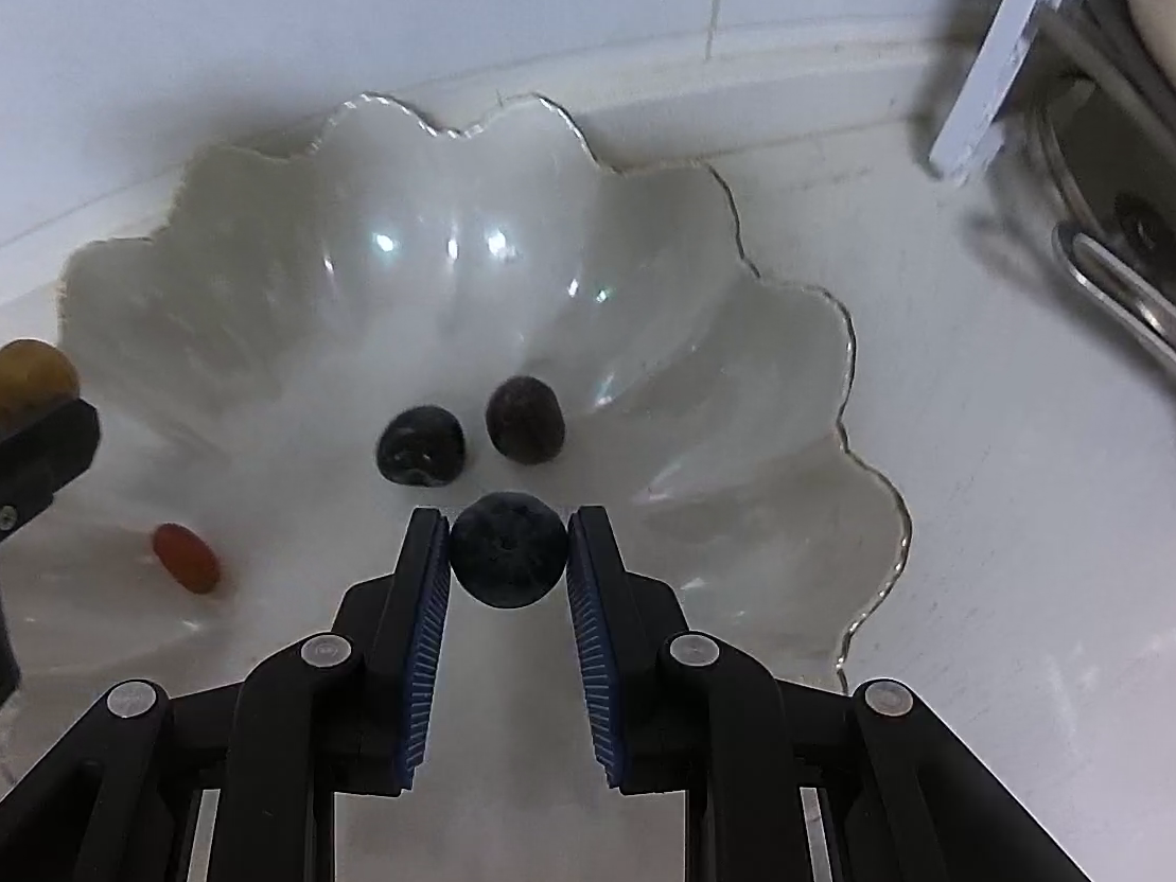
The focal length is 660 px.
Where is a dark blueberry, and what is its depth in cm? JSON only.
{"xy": [525, 419], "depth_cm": 20.7}
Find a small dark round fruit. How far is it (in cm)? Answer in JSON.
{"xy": [507, 548], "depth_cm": 11.4}
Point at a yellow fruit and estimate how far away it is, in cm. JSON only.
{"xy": [30, 375], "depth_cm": 12.0}
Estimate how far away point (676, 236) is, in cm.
20.5
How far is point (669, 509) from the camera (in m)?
0.201
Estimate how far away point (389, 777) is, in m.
0.063
